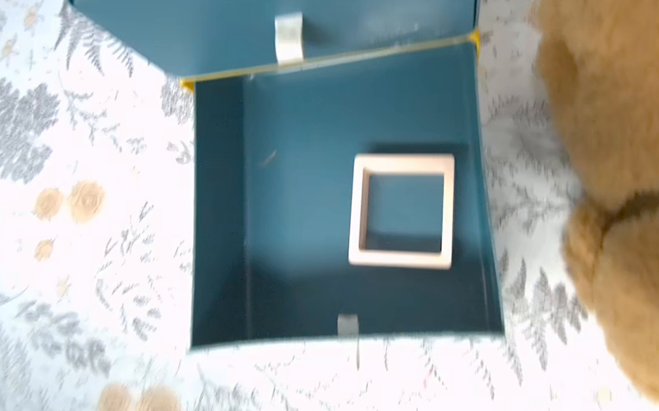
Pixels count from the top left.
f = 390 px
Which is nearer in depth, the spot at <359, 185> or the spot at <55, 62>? spot at <359, 185>
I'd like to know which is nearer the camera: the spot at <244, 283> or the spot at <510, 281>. spot at <510, 281>
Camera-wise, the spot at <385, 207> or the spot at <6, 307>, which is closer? spot at <385, 207>
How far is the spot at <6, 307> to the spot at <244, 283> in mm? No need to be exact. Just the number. 228
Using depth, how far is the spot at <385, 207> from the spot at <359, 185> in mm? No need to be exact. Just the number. 28
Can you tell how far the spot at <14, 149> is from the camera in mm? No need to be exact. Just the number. 421
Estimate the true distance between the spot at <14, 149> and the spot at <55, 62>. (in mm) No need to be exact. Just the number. 87
